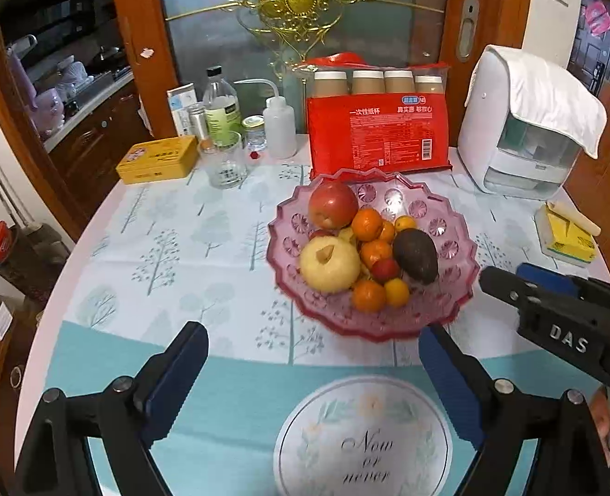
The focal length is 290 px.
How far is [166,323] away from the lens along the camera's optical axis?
35.7 cm

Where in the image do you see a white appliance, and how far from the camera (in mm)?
(530, 134), 369 mm

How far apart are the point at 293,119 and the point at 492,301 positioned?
48.2 cm

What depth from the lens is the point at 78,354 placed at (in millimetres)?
318

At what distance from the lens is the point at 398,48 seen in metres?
0.490

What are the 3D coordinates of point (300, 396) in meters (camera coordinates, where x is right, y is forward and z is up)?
(-0.006, 0.298, -0.171)

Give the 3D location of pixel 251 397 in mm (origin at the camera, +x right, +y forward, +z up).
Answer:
(-63, 298, -175)

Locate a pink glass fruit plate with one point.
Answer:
(455,231)

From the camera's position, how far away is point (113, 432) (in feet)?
0.169

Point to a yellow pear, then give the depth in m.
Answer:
(329,263), 0.316 m

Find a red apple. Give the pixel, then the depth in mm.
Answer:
(332, 204), 368 mm

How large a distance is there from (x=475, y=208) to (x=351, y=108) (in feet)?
0.973

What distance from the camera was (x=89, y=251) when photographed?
44.3cm

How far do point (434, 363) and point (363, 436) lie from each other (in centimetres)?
23.5

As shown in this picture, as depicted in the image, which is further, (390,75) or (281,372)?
(390,75)

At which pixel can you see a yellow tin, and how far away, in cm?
[157, 158], 53.1 cm

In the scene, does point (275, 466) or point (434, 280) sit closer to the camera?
point (275, 466)

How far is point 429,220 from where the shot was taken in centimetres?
40.1

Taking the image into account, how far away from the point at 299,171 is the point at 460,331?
403 millimetres

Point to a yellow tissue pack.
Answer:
[566,235]

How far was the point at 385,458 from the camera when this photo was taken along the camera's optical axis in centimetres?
24.5

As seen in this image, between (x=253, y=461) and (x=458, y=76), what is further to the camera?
(x=458, y=76)

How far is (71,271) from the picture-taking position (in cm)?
41.6
